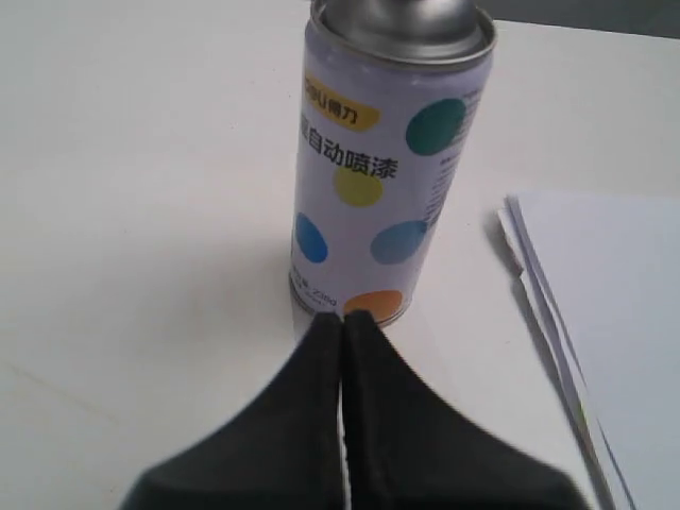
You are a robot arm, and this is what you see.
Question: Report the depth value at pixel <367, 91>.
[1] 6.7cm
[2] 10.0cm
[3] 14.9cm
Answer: [3]

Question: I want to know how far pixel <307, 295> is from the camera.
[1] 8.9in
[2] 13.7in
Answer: [1]

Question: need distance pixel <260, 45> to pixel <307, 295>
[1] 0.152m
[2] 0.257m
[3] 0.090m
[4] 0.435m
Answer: [2]

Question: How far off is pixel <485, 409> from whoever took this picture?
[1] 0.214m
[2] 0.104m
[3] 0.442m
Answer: [1]

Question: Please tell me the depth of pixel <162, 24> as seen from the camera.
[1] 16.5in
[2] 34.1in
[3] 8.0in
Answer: [1]

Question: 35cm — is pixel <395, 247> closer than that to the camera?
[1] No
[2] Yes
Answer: [2]

